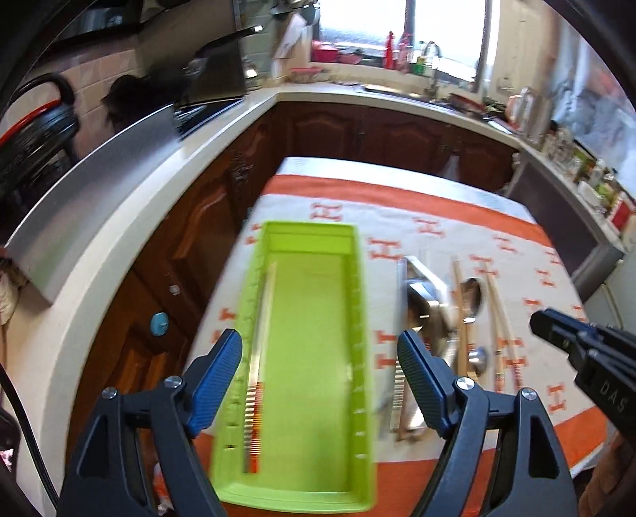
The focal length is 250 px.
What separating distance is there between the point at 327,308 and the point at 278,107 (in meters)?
0.854

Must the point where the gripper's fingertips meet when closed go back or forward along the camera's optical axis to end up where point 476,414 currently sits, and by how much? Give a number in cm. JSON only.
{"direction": "back", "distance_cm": 7.6}

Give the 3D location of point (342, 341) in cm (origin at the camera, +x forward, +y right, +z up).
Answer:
(25.1, 2.8, -7.5)

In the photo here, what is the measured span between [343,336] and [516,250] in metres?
0.399

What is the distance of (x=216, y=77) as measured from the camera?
0.601 meters

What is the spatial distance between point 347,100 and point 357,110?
0.178 feet

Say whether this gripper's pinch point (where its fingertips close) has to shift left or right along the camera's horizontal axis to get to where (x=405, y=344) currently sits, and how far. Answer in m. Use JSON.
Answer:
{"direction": "right", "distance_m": 0.041}

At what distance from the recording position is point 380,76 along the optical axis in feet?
3.364

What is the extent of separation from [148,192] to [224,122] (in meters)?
0.305

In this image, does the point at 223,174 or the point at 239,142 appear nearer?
the point at 223,174

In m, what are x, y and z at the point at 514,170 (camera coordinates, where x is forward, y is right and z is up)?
(0.794, 0.925, 0.465)

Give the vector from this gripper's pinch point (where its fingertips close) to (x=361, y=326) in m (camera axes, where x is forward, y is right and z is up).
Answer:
(0.087, 0.041, -0.016)

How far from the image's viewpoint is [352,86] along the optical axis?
0.918m

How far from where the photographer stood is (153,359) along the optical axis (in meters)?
0.307

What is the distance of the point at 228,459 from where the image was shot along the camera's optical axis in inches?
5.98

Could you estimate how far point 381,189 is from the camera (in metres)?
0.451

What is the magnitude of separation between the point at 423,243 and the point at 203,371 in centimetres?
35.5

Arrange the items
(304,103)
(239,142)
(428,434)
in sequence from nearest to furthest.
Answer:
(428,434) < (239,142) < (304,103)

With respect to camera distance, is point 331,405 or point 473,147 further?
point 473,147

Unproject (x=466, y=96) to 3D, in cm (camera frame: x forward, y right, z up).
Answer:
(100.3, 91.4, 106.4)

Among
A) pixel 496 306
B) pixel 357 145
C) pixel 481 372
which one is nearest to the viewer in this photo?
pixel 481 372

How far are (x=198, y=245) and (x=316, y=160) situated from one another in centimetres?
32.3

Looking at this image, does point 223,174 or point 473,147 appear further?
point 473,147

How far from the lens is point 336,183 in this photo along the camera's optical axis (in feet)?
1.496

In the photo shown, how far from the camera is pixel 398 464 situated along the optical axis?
6.50 inches

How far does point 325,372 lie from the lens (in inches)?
8.96

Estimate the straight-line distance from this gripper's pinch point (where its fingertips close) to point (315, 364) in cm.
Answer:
11.8
